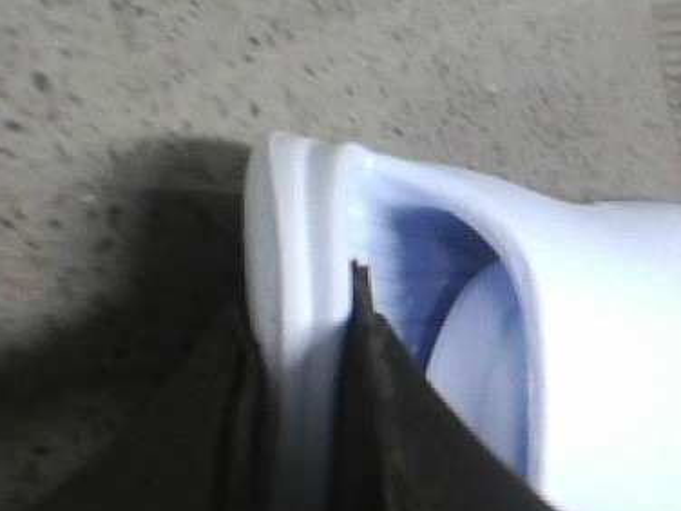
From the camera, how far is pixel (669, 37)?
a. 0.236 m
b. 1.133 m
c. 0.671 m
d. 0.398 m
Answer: d
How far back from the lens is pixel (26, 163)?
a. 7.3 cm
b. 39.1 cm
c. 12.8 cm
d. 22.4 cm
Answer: c
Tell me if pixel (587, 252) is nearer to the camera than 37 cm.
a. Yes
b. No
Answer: a
